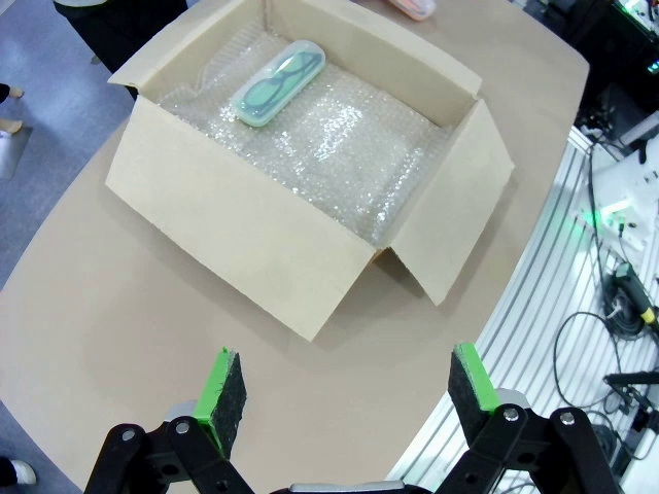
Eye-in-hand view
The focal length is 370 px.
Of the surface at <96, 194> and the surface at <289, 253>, the surface at <289, 253> is higher.
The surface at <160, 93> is 6.0 cm above the table.
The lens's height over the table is 45.5 cm.
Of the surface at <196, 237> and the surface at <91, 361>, the surface at <91, 361> is lower.
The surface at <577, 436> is 37.1 cm above the table.
